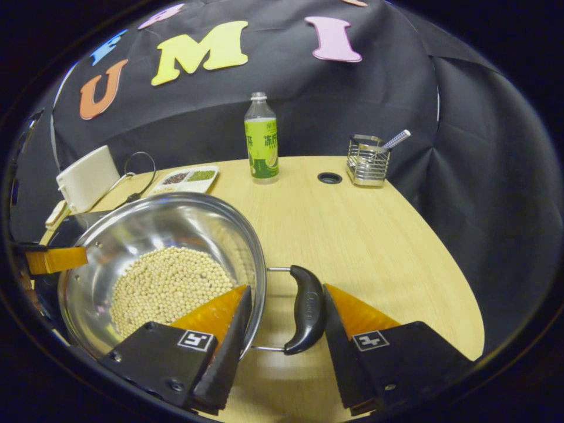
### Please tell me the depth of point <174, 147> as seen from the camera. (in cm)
55.8 cm

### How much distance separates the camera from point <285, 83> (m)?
0.476 m

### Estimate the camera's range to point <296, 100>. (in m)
0.515 m

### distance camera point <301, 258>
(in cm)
22.9 cm

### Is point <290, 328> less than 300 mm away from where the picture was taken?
yes

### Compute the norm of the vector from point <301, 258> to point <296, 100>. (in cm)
55.9 cm

